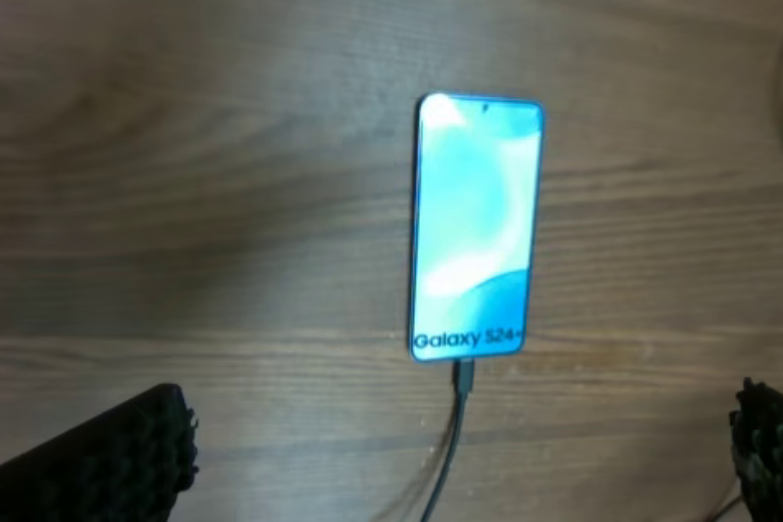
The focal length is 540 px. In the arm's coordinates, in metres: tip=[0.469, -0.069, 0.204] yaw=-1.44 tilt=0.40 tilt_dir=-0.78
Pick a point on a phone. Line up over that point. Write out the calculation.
Phone: at (477, 157)
Going straight down, the gripper lands at: (321, 207)
Offset right in the picture ≈ 0.087 m
Offset up in the picture ≈ 0.027 m
Picture right, in the arm's axes = (cos(yaw), sin(yaw)) = (cos(-1.44), sin(-1.44)) = (0.130, -0.991)
Picture up, in the arm's axes = (-sin(yaw), cos(yaw)) = (0.991, 0.130)
Move = offset right × picture right + offset up × picture up = 0.087 × (0.130, -0.991) + 0.027 × (0.991, 0.130) = (0.038, -0.083) m
Goal = tip + move = (0.469, -0.069) + (0.038, -0.083) = (0.507, -0.152) m
Length of the move = √(0.038² + (-0.083)²) = 0.091 m
Already lined up (within 0.02 m)? 0.091 ≥ 0.02, so no
